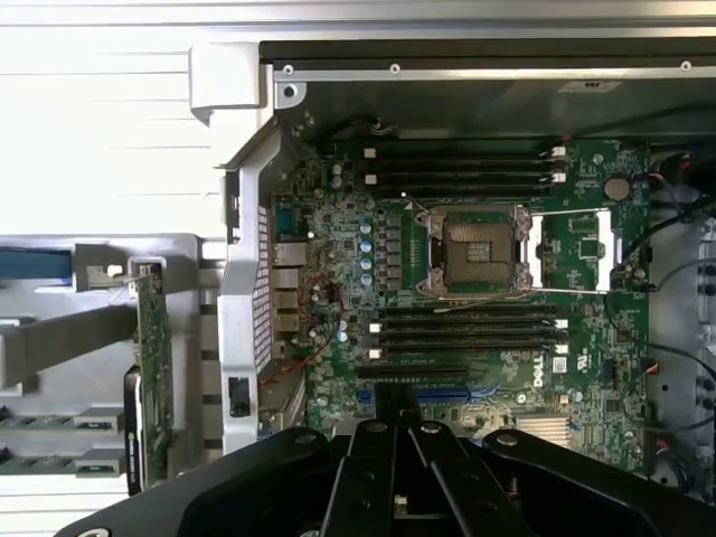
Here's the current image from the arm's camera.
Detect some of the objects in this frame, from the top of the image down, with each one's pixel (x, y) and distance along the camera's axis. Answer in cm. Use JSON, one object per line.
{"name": "blue plastic part", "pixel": [284, 223], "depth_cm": 35.3}
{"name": "blue plastic part", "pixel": [15, 263], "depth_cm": 28.1}
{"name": "green expansion card", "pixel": [463, 273], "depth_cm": 35.6}
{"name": "blue plastic part", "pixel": [441, 395], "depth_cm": 36.2}
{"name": "silver heatsink", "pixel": [554, 429], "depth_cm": 35.8}
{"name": "green expansion card", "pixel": [149, 432], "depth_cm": 30.9}
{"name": "green expansion card", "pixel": [96, 462], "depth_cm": 35.5}

